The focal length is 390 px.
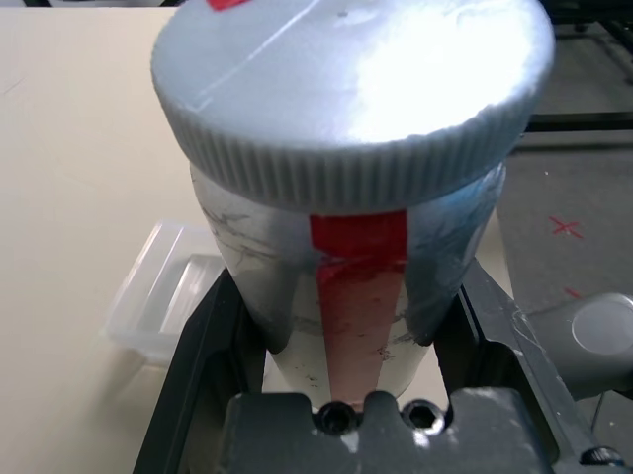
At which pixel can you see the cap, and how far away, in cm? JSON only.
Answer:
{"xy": [346, 89], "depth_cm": 4.7}

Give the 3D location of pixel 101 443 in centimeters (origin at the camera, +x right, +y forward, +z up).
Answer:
(-13.2, 23.7, -12.5)

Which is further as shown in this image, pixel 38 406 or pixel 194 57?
pixel 38 406

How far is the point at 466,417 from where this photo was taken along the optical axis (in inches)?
2.37

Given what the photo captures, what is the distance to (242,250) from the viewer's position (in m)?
0.065

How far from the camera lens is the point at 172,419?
6.8 centimetres

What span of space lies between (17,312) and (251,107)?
33.7 cm

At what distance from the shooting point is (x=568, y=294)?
0.946 metres

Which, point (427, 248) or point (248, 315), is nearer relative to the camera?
point (427, 248)

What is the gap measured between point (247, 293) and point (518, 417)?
52 mm

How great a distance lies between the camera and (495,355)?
0.260 ft

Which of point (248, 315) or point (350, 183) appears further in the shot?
point (248, 315)

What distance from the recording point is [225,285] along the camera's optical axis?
0.312ft

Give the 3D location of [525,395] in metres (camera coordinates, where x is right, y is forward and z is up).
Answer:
(0.038, 0.071, -0.029)

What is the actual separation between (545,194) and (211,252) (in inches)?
45.23

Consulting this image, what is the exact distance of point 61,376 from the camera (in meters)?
0.261

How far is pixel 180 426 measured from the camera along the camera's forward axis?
0.220 feet

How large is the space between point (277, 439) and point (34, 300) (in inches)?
12.72
